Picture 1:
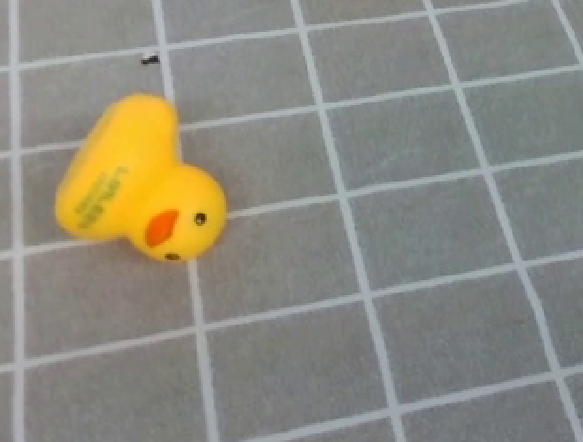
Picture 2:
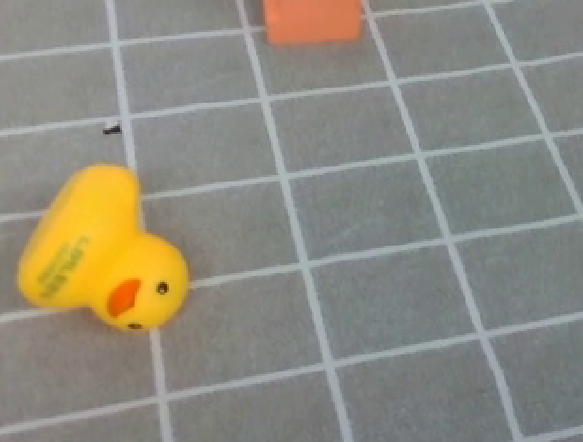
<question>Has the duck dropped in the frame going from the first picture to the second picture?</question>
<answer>Yes</answer>
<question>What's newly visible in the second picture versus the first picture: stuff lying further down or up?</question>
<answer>Up</answer>
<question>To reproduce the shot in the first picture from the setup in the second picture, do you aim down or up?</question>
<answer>Down</answer>
